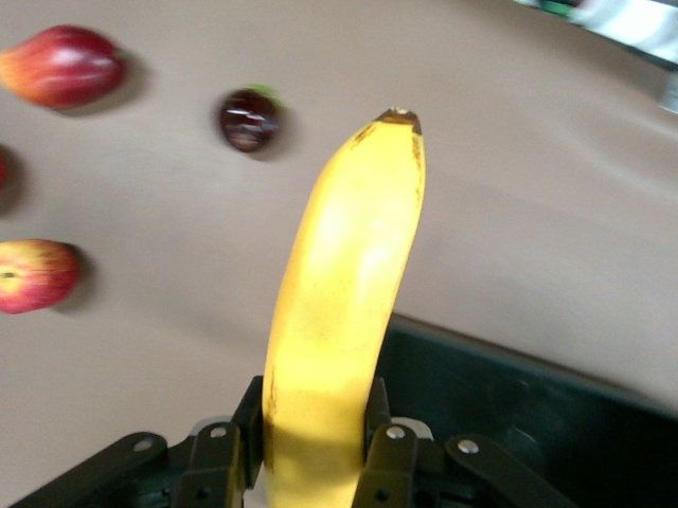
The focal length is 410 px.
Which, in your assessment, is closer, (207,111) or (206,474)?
(206,474)

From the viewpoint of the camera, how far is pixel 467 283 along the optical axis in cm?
43.2

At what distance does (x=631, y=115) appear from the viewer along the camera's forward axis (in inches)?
16.30

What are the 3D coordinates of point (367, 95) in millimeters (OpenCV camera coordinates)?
(25, -166, 418)

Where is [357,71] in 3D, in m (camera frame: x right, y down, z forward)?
(0.015, -0.191, 0.416)

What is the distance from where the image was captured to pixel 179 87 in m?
0.421

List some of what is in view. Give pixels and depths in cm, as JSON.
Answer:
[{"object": "dark fruit", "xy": [250, 120], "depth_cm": 37.3}, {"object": "mango", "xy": [64, 66], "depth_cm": 37.2}, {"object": "apple", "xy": [31, 273], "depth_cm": 37.6}, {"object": "banana", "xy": [345, 286], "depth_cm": 12.2}, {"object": "tray", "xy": [529, 402], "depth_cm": 43.4}]

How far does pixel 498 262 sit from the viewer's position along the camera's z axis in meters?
0.429

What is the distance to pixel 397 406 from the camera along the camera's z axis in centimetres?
43.9

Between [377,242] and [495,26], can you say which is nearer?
[377,242]

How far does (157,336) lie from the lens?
1.450 feet

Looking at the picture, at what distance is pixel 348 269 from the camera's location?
0.398ft

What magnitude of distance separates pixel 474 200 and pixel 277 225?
0.206m

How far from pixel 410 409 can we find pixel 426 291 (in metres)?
0.128

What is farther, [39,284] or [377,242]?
[39,284]

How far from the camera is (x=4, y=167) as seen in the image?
1.412ft

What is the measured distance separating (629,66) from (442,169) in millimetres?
213

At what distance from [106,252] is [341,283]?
402 mm
